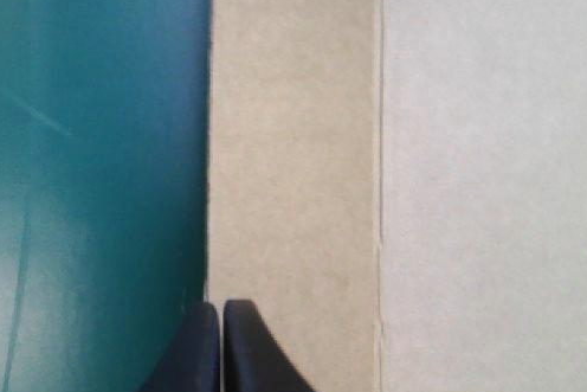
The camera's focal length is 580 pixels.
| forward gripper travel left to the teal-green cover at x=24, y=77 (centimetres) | 16 |
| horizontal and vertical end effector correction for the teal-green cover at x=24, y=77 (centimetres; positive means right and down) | -8, -3 |
